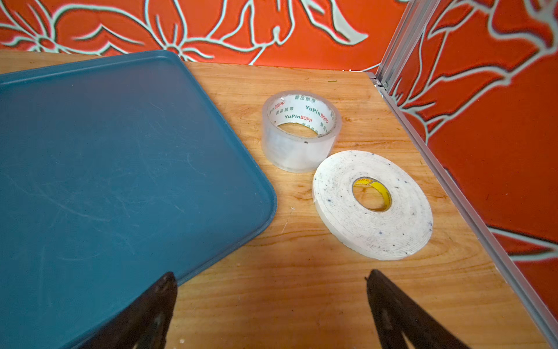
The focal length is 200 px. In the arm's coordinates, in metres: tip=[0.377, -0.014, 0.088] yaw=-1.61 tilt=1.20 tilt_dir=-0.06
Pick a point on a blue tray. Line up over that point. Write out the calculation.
Blue tray: pixel (105, 165)
Spot straight below the gripper: (268, 309)
Gap right in the image ≈ -0.177 m
Gap up in the image ≈ 0.116 m
Image right, in the arm's axes = (cos(yaw), sin(yaw)) = (cos(-1.61), sin(-1.61)) = (-0.039, -0.999)
Image up, in the arm's axes = (-sin(yaw), cos(yaw)) = (0.999, -0.039)
Move = gap right · image right + gap up · image up = -0.177 · (-0.039, -0.999) + 0.116 · (0.999, -0.039) = (0.123, 0.172) m
Goal = tip + move = (0.377, -0.014) + (0.123, 0.172) = (0.500, 0.158) m
Length of the move = √(0.123² + 0.172²) = 0.211 m
Lined up already (within 0.02 m)? 0.211 ≥ 0.02, so no
